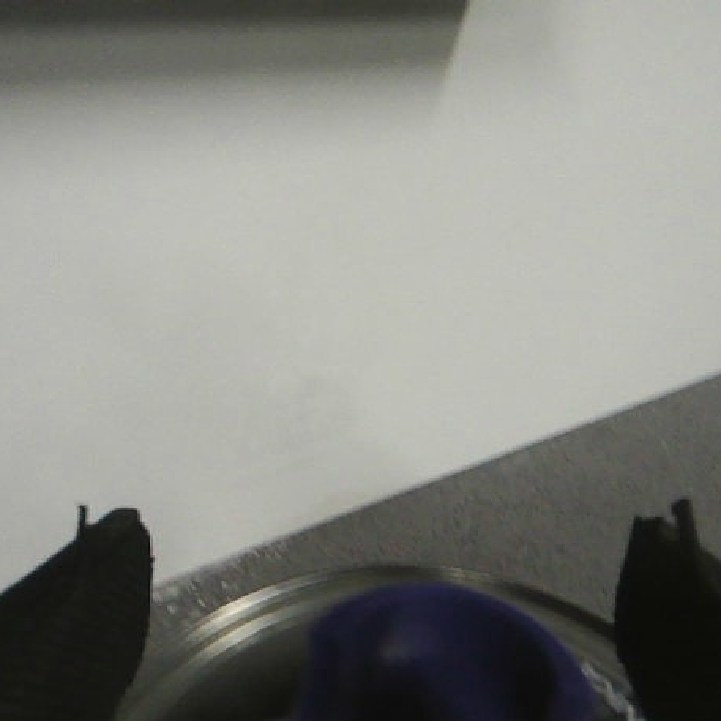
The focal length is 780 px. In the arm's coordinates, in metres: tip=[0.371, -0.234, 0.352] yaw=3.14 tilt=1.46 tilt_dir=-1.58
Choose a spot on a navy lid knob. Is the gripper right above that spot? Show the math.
Navy lid knob: pixel (429, 672)
Going straight down, the gripper lands: below the image
Gap right in the image ≈ 0.012 m
Gap up in the image ≈ 0.024 m
Image right, in the arm's axes = (cos(yaw), sin(yaw)) = (cos(3.14), sin(3.14)) = (-1.000, 0.002)
Image up, in the arm's axes = (-sin(yaw), cos(yaw)) = (-0.002, -1.000)
Move = gap right · image right + gap up · image up = 0.012 · (-1.000, 0.002) + 0.024 · (-0.002, -1.000) = (-0.012, -0.024) m
Goal = tip + move = (0.371, -0.234) + (-0.012, -0.024) = (0.359, -0.258) m
Length of the move = √((-0.012)² + (-0.024)²) = 0.027 m
Lined up (within 0.02 m)? 0.027 ≥ 0.02, so no
